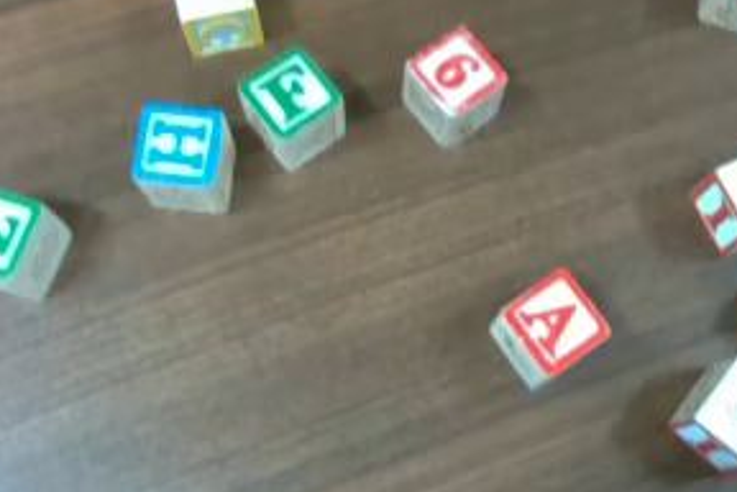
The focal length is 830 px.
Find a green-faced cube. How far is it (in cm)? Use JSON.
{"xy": [290, 96], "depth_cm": 31.3}
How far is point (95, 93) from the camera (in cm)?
34.0
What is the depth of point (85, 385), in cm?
30.7
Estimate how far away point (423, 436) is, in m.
0.311
